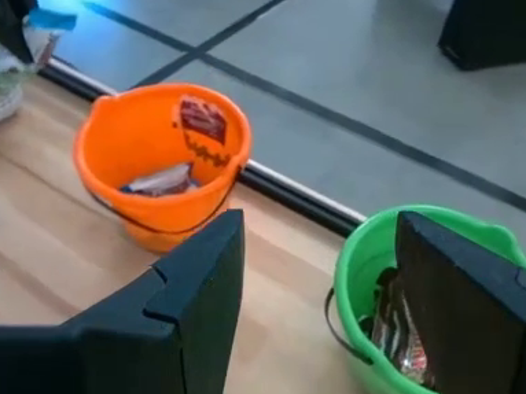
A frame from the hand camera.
Please estimate the fingertips' distance from the green basket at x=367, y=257. Answer in a sentence. -> The green basket sits 29.7 cm from the gripper's fingertips.
